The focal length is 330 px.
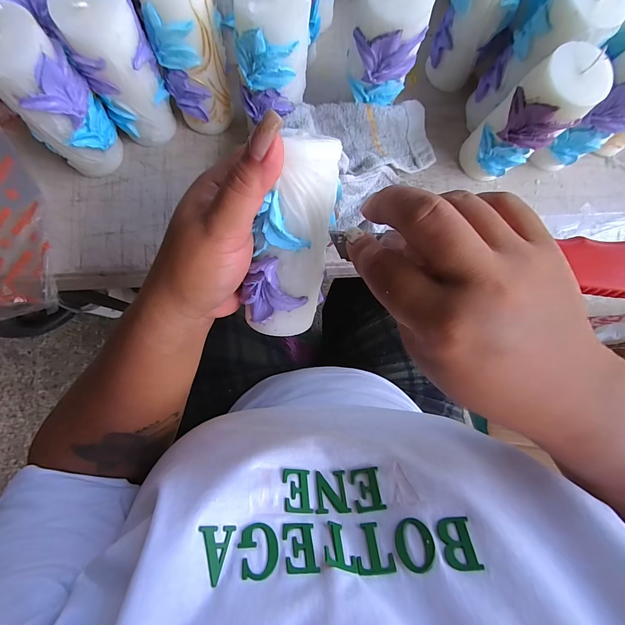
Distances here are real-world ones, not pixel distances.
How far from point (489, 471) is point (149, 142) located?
0.365m

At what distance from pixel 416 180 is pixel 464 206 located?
203 millimetres

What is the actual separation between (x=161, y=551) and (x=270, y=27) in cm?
29.4

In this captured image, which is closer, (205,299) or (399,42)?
(205,299)

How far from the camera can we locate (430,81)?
33.1cm

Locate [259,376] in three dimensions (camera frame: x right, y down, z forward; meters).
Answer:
(-0.068, 0.080, 0.406)

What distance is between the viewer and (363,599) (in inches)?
5.59

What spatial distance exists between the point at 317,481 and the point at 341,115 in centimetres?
28.8

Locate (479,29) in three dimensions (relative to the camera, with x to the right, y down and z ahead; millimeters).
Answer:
(139, -237, 278)

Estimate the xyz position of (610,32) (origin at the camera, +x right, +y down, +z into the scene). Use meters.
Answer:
(0.207, -0.195, 0.233)

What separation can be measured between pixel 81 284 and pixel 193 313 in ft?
0.589

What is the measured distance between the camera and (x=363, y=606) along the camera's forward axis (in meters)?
0.139

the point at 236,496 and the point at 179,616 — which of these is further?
the point at 236,496

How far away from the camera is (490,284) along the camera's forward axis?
4.72 inches

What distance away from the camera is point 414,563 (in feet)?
0.520

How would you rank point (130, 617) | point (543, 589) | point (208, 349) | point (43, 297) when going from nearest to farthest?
1. point (130, 617)
2. point (543, 589)
3. point (43, 297)
4. point (208, 349)

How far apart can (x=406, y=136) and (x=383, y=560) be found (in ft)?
1.086

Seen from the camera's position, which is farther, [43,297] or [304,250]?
[43,297]

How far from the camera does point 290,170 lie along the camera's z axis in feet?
0.505

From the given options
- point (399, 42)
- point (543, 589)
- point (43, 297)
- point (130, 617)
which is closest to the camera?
point (130, 617)

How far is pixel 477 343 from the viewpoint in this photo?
0.123 meters

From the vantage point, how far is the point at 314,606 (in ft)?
0.449

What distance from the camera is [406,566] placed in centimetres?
15.9
